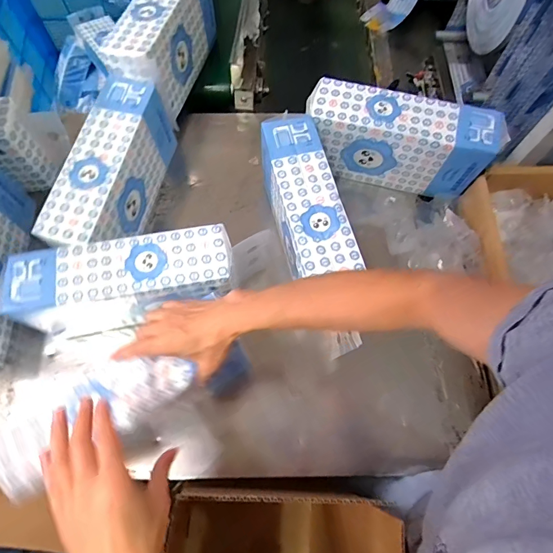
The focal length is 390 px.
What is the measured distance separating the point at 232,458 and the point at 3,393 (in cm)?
41.9

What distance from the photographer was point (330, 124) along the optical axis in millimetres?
711

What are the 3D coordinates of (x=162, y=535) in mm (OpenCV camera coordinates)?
(-102, 232, 346)

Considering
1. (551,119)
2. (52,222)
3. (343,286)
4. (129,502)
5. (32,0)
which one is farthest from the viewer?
(32,0)

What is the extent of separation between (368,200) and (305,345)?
361 millimetres

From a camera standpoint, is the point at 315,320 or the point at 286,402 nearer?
the point at 315,320

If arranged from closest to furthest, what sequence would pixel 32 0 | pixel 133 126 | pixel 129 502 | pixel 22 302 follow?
pixel 129 502 < pixel 22 302 < pixel 133 126 < pixel 32 0

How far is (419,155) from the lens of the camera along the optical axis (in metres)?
0.743

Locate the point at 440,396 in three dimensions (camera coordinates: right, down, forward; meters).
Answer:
(0.284, 0.207, 0.670)

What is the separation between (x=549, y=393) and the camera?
0.221 metres

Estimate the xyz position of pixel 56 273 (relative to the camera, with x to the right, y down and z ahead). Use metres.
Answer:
(-0.323, -0.004, 0.568)

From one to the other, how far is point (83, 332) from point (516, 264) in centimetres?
88.6

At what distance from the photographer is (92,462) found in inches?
13.88

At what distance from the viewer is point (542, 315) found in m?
0.241

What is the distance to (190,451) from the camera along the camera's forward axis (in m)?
0.628

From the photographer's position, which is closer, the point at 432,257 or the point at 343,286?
the point at 343,286

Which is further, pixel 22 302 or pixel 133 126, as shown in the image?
pixel 133 126

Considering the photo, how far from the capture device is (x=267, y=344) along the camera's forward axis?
0.806 metres

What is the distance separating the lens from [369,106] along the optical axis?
0.717 metres

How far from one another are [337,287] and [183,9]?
0.729 metres

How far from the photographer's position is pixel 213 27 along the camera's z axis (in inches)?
38.40

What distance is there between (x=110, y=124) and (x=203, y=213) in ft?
0.784

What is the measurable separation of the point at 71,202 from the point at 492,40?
2.547 m
